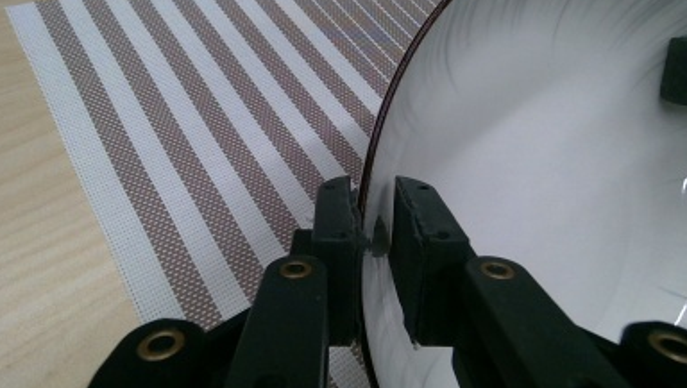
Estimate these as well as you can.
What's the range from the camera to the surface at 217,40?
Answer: 21.8 cm
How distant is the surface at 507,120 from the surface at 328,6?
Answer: 16.0 cm
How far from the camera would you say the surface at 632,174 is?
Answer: 15.5 cm
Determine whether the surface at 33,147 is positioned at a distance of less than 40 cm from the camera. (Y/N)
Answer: Y
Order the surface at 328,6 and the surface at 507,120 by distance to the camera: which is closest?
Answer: the surface at 507,120
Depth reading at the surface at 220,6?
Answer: 23.3 cm
